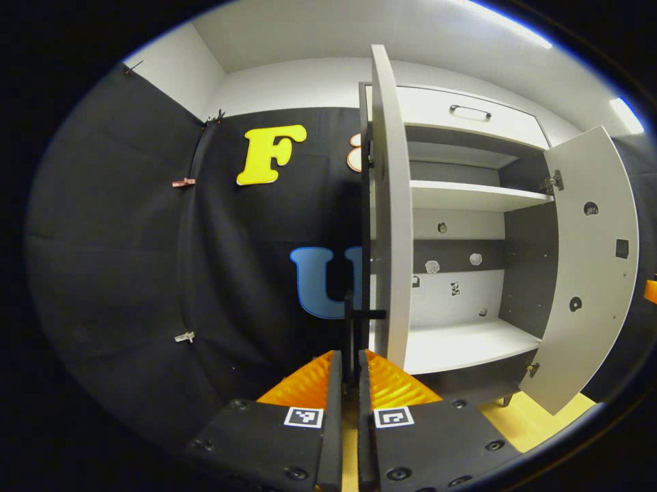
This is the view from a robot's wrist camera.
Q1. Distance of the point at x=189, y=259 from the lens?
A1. 27.5 inches

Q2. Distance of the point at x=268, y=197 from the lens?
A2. 25.4 inches

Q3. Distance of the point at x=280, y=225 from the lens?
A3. 25.1 inches

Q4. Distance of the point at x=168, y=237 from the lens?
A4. 26.3 inches

